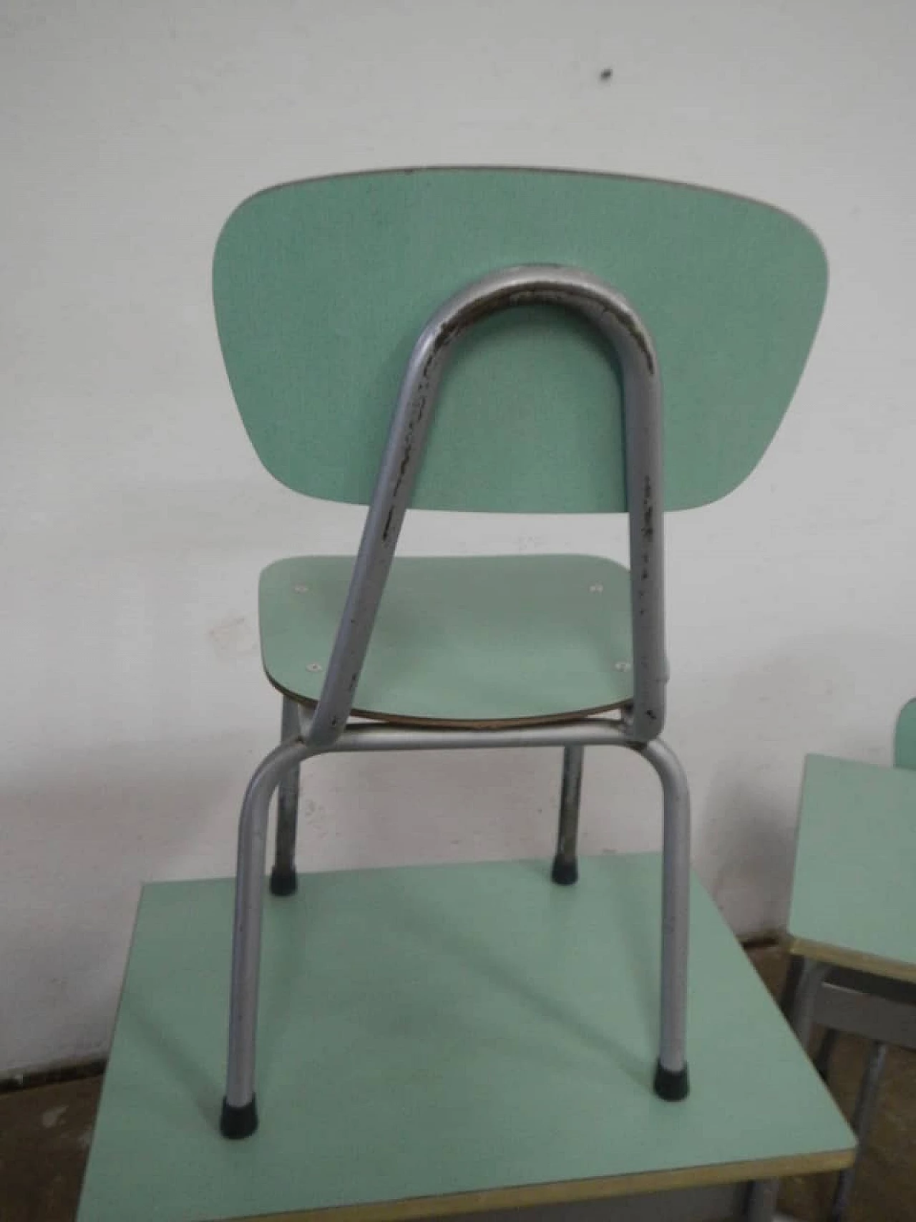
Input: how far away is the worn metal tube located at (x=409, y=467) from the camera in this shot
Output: 33.3 in
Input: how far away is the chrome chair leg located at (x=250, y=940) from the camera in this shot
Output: 39.8 in
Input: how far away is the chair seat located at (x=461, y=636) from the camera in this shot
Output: 43.2 in
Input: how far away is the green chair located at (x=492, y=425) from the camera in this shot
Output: 33.8 in
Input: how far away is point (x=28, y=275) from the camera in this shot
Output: 51.8 in
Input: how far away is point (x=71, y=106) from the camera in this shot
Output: 49.9 in
